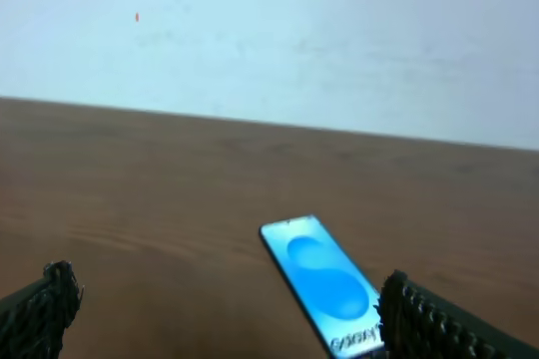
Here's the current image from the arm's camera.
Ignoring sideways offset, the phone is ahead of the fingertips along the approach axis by 15 centimetres.
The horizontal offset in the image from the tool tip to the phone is 10 centimetres to the right.
